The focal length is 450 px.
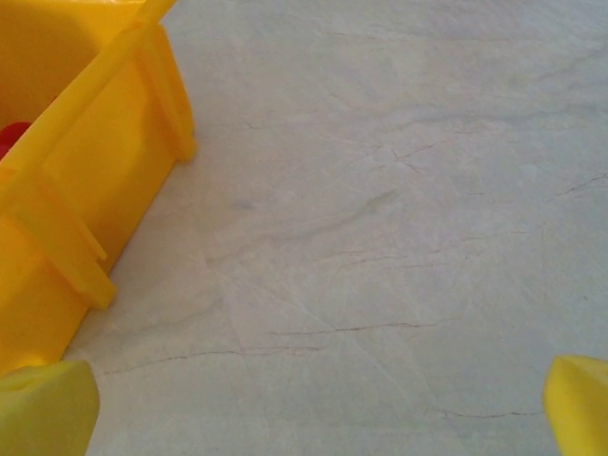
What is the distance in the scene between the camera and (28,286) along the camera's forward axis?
0.152 m

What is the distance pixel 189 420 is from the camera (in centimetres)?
16.1

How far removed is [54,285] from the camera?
0.165 m

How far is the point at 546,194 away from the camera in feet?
0.681

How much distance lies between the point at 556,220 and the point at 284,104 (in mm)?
160

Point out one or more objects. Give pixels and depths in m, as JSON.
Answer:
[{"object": "yellow-orange bin", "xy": [78, 143], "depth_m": 0.162}]

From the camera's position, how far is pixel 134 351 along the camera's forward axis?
17.9 centimetres

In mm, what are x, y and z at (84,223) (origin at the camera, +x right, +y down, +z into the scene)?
(-86, -2, 176)

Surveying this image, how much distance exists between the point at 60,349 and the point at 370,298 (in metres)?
0.124

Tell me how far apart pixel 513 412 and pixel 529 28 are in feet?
0.856

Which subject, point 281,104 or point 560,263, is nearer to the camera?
point 560,263

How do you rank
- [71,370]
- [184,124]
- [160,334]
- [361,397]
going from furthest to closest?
[184,124] > [160,334] > [361,397] > [71,370]

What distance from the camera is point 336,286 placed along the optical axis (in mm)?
189

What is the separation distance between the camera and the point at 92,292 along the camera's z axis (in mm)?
178

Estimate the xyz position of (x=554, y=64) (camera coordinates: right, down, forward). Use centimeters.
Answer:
(15.6, -10.1, 27.0)

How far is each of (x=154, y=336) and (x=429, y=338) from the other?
0.108 m

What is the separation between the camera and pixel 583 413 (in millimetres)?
81

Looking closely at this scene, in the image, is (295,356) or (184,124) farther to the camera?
(184,124)
